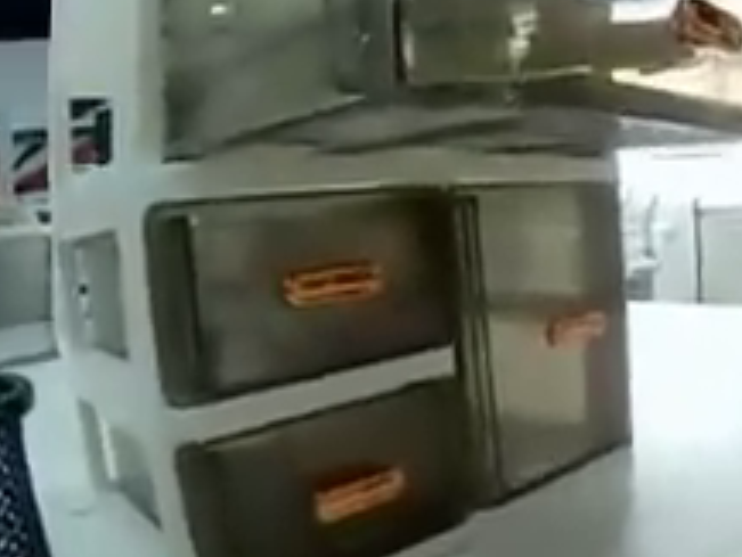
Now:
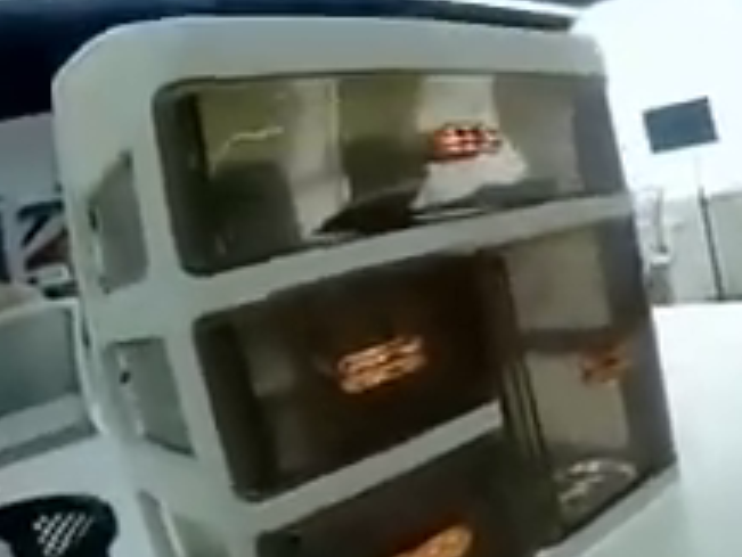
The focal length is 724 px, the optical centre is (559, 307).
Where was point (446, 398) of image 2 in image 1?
[399, 333]
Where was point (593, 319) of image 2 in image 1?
[562, 284]
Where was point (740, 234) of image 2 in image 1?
[729, 247]
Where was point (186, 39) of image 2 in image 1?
out of view
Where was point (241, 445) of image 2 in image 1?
[176, 348]
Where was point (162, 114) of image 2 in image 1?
out of view
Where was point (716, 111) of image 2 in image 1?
hidden
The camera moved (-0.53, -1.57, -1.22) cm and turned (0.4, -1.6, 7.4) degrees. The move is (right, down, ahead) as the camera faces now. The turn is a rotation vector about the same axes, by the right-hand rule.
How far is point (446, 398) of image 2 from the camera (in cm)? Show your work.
Same point in image 1: (399, 333)
Lens distortion: small
With the camera's turn undone = (399, 333) rotated by (-0.4, 1.6, -7.4) degrees = (425, 357)
Shift in y = 357 - 398 = -41 px
Pixels from centre = 357 - 307 = 50 px
Depth = (focal length * move down - pixels from centre * move ahead) / shift = (724 * (-1.57) - 50 * (-1.22)) / (-41) = (-1136.68 - (-61)) / (-41) = -1075.68 / (-41) = 26.2 cm
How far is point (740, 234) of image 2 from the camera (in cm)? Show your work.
Same point in image 1: (729, 247)
Lens distortion: small
With the camera's turn undone = (729, 247) rotated by (-0.4, 1.6, -7.4) degrees = (741, 229)
Shift in y = 229 - 234 = -5 px, too small to triangulate
Depth by eye ~ 470.1 cm
